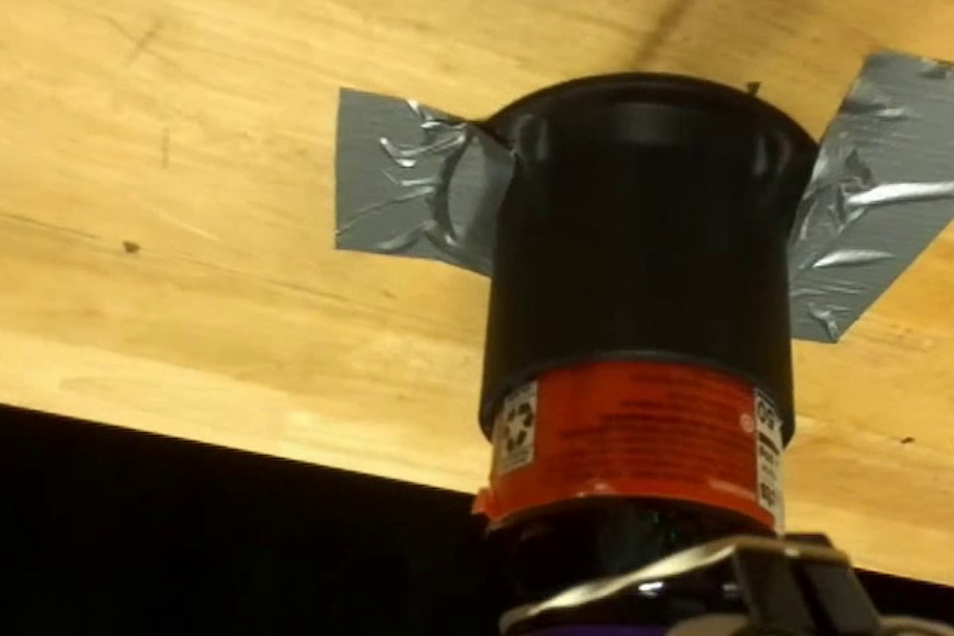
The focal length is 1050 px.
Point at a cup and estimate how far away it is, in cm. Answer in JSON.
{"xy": [640, 247], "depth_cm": 24.2}
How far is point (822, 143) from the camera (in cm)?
26.2
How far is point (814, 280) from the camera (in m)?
0.320
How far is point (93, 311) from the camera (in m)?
0.361
